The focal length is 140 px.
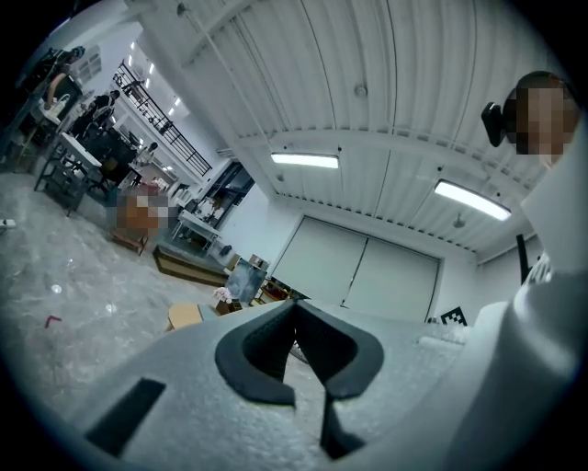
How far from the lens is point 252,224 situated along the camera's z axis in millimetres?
4091

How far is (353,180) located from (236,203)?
15.411ft

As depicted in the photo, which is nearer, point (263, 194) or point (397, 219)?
point (397, 219)

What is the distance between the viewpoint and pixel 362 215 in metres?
3.029

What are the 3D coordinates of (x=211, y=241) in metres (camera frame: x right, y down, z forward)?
(-2.489, 0.359, 3.772)

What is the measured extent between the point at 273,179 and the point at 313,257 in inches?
91.50

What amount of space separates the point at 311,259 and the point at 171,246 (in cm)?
306.8

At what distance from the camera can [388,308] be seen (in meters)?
2.250

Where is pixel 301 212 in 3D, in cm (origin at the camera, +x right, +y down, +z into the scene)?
(19.7, -45.9, 376.4)

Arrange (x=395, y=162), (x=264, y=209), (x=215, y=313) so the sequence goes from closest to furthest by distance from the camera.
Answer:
1. (x=215, y=313)
2. (x=395, y=162)
3. (x=264, y=209)

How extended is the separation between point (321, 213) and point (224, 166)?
536.6 centimetres

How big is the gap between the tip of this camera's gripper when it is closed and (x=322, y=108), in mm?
2091

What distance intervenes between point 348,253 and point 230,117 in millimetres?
3867

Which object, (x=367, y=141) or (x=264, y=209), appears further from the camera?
(x=264, y=209)

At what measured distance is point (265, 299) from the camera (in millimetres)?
2897

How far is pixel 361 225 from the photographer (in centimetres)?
296.5

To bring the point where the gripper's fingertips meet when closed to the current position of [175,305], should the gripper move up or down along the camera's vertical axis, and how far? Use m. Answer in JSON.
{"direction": "down", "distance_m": 0.460}

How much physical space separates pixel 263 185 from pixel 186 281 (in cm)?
298.4

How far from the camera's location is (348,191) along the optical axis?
2.610 meters

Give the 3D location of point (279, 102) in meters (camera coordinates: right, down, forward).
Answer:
(-0.213, -1.821, 1.555)

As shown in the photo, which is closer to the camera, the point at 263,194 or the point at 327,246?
the point at 327,246

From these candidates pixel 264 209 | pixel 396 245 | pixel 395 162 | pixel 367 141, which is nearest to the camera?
pixel 367 141

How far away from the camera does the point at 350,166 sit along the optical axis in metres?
2.053

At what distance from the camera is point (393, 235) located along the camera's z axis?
262.0 centimetres

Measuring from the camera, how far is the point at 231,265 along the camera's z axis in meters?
3.567

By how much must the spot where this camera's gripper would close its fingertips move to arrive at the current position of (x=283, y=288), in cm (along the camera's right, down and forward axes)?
(-27.3, 133.9, 299.1)

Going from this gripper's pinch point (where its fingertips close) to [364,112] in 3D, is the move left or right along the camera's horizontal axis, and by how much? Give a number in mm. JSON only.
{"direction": "right", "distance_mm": 809}
